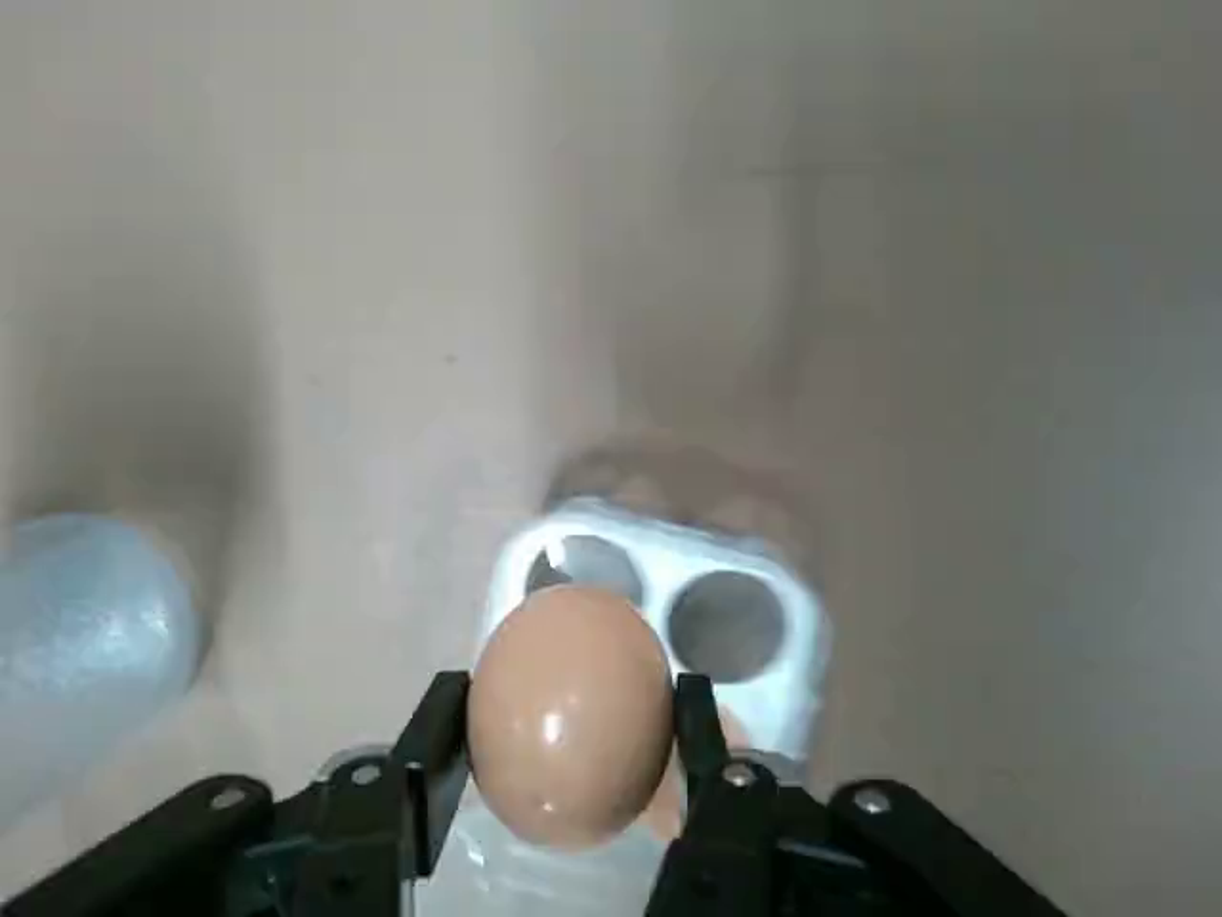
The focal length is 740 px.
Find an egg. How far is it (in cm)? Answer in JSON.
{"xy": [569, 713], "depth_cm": 13.1}
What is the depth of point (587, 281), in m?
0.24
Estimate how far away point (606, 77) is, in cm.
22.8
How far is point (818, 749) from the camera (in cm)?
26.2
